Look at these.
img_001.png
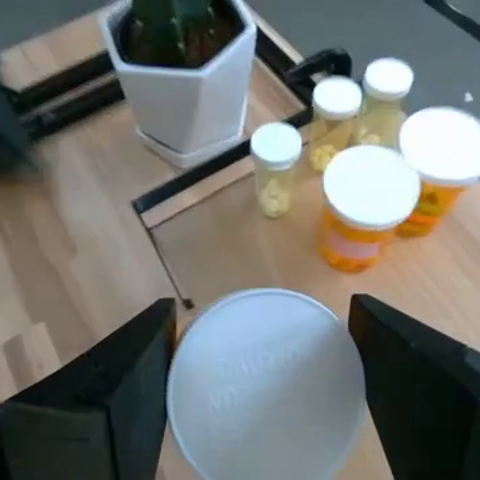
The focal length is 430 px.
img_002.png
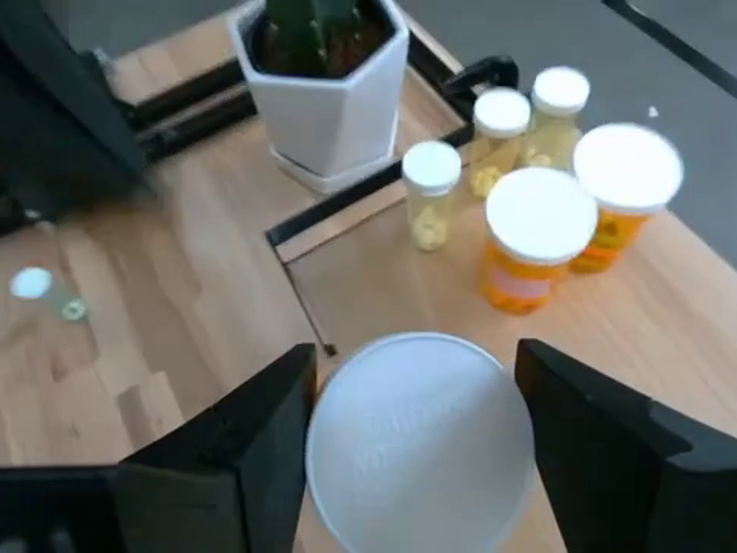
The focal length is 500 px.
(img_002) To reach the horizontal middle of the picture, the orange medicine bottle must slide left.
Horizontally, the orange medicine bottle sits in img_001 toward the right.
